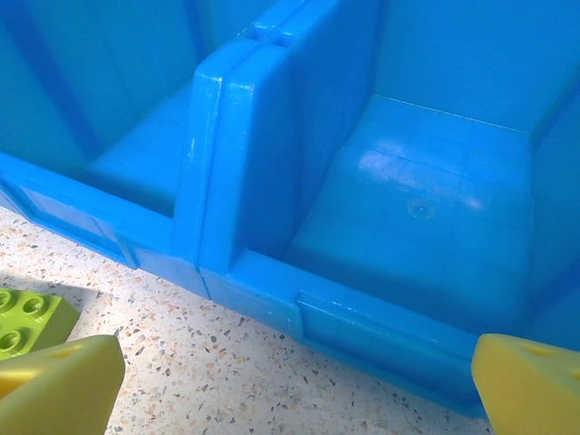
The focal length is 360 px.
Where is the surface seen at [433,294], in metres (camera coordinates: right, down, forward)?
(0.074, 0.038, 0.184)

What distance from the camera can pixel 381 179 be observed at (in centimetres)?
23.5

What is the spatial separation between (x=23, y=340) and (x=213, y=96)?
0.435 ft

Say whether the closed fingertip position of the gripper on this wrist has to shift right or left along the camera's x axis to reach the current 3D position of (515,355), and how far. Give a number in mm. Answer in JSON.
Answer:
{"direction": "right", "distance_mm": 47}

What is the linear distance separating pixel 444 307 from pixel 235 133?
137 millimetres

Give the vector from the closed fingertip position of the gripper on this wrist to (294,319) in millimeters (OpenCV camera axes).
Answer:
(0, 2, 40)

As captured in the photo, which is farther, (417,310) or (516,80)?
(516,80)

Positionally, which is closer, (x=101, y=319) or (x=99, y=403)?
(x=99, y=403)

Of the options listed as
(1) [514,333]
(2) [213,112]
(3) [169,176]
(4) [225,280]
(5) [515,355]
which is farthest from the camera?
(3) [169,176]

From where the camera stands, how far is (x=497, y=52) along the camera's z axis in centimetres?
23.6

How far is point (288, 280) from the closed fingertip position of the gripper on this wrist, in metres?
0.039

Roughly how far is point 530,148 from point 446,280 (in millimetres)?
139

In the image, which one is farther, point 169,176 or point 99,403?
point 169,176

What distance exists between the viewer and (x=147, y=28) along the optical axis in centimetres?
25.1

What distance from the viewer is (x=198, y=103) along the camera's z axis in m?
0.114

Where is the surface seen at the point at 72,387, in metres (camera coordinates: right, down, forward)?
(-0.046, 0.035, 0.074)

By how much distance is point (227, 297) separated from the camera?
14.7cm

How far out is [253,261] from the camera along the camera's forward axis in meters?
0.133

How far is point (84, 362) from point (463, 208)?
212 mm

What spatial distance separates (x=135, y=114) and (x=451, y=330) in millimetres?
254

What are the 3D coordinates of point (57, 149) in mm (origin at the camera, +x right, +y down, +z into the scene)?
(-144, -44, 216)

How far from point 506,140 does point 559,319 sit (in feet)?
0.522

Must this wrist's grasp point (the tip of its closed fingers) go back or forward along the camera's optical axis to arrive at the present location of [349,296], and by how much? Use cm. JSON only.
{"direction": "forward", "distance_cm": 3.4}

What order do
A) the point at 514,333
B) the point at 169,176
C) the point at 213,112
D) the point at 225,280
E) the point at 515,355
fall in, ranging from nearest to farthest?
the point at 515,355, the point at 213,112, the point at 225,280, the point at 514,333, the point at 169,176

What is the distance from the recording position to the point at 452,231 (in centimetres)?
20.9

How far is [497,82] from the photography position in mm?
249

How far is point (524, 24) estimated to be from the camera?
220mm
